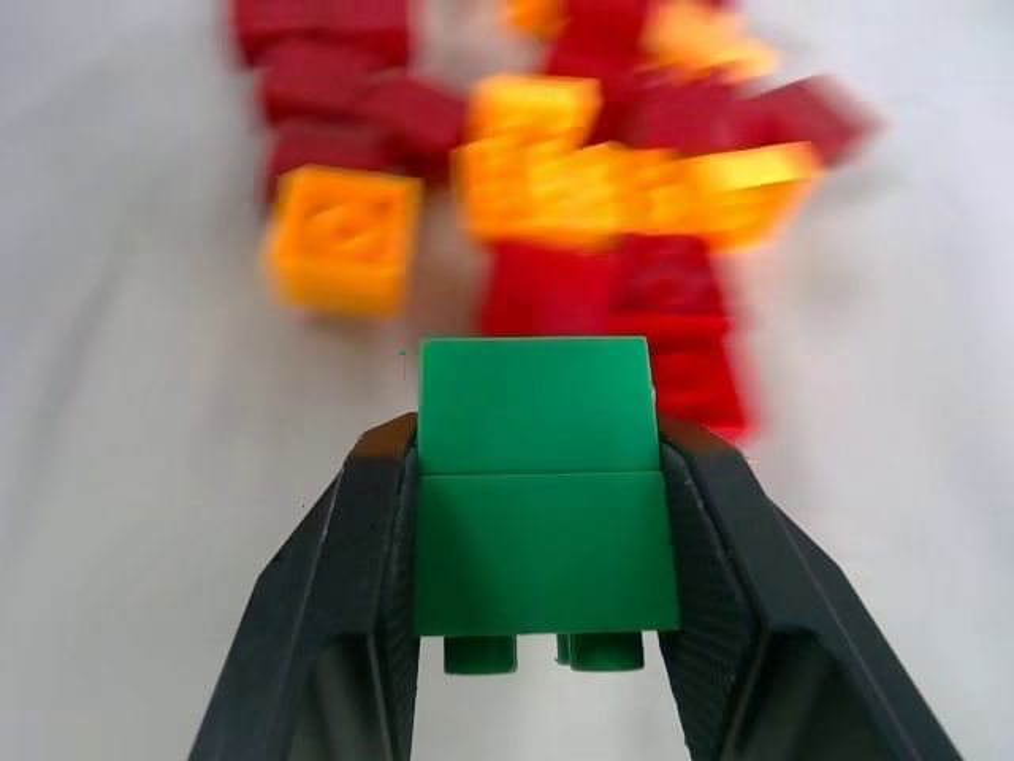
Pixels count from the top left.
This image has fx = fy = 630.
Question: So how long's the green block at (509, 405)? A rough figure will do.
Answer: 32 millimetres

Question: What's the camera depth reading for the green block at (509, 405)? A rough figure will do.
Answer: 85 millimetres

